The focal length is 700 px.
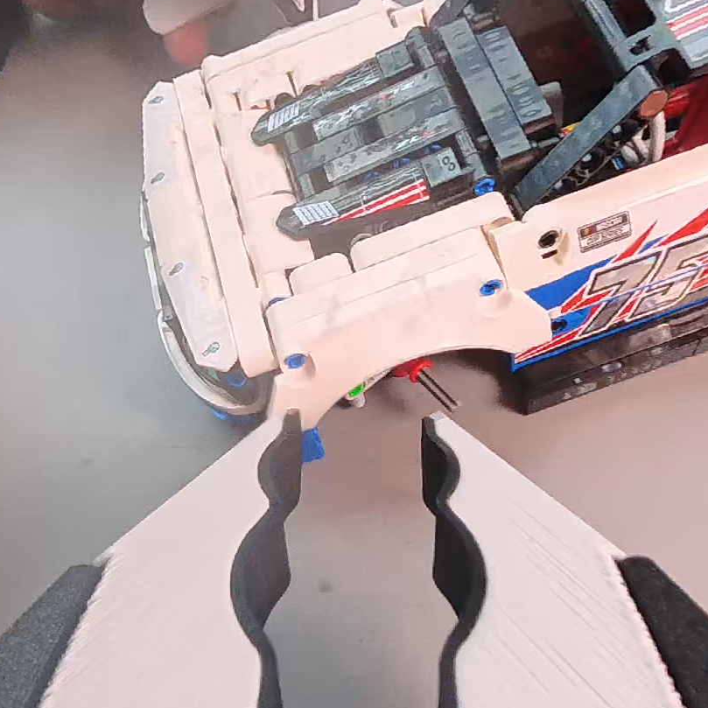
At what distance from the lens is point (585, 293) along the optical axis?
171 mm

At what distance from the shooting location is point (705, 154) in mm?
160

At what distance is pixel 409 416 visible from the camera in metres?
0.203

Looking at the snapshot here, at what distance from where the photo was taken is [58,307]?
0.251 metres
